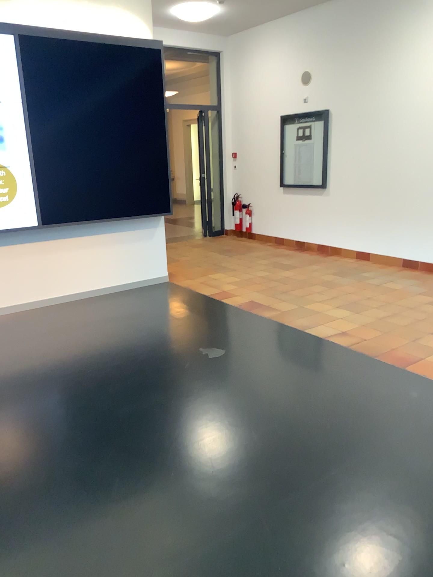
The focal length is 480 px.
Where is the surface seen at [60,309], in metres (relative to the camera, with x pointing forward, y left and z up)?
(4.91, 1.58, -0.27)

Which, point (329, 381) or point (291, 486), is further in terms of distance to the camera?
point (329, 381)

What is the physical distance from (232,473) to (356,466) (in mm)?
619

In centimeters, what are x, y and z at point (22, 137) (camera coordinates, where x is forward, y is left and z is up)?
(463, 187, 140)

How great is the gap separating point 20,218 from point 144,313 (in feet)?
4.98

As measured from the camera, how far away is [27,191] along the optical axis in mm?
4734

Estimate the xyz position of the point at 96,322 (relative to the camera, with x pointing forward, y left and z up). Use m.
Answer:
(4.50, 1.11, -0.38)

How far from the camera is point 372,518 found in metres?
2.04

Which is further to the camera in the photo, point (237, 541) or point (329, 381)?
point (329, 381)

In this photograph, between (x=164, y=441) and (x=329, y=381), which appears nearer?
(x=164, y=441)

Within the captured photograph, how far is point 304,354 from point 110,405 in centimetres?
154

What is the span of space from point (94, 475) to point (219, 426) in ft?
2.46

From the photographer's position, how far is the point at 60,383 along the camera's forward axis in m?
3.35

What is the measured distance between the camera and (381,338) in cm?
400

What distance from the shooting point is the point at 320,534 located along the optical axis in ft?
6.45

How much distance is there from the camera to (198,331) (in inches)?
167

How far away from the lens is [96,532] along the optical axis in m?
2.01

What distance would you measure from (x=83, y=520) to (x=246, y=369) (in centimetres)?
167

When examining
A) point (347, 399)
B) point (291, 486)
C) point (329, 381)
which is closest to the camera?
point (291, 486)

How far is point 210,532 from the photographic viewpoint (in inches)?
78.5

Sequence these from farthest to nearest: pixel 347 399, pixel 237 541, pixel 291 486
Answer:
pixel 347 399
pixel 291 486
pixel 237 541

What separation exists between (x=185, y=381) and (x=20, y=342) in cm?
165

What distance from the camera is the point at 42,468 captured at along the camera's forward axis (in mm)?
2434
